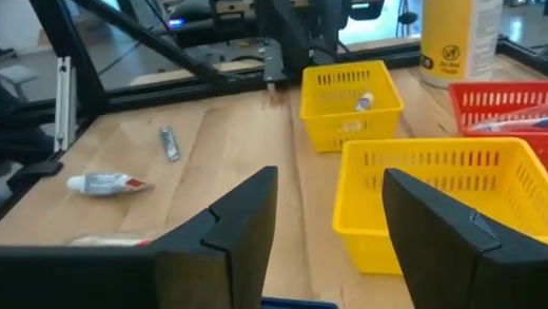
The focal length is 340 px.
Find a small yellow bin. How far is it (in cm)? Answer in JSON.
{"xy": [336, 83], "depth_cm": 49.9}
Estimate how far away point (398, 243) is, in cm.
9.2
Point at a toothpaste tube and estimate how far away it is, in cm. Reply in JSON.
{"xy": [93, 184], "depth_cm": 37.9}
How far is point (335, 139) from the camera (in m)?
0.39
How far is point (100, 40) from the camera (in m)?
4.13
